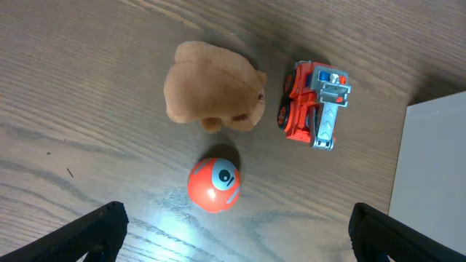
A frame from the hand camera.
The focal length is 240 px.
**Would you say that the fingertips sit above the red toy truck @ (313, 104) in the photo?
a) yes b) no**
b

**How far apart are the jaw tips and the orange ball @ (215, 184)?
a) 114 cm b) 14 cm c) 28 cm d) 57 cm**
b

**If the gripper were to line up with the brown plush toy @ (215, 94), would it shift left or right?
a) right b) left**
b

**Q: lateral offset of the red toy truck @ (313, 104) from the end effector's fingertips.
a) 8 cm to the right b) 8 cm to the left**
a

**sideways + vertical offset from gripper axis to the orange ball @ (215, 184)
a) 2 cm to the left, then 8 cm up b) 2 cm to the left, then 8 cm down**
b

